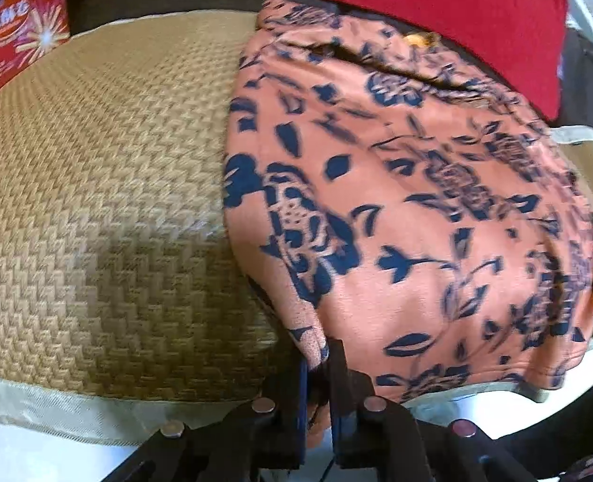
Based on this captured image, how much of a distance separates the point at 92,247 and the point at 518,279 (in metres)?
0.296

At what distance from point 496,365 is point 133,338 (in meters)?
0.275

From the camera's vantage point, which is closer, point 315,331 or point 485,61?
point 315,331

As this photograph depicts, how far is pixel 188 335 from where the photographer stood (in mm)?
142

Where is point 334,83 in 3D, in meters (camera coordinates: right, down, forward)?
(0.034, -0.154, 0.252)

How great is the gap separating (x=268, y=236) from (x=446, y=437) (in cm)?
11.8

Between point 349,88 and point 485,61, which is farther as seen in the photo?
point 485,61

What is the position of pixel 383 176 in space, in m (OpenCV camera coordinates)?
(0.061, -0.046, 0.197)

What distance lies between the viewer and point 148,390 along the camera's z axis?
0.137m

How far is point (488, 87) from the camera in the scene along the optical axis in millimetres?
316

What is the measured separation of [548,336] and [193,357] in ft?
0.973

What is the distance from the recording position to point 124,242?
137mm

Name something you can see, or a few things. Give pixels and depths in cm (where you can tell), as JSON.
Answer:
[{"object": "woven mat", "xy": [78, 213], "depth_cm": 13.1}, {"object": "orange floral garment", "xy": [409, 213]}, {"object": "red cushion", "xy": [409, 0]}]

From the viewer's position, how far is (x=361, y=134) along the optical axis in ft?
0.745

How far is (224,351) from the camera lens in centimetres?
14.6

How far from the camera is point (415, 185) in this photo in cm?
20.4

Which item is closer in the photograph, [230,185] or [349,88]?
[230,185]

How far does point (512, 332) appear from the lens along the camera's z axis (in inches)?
7.31
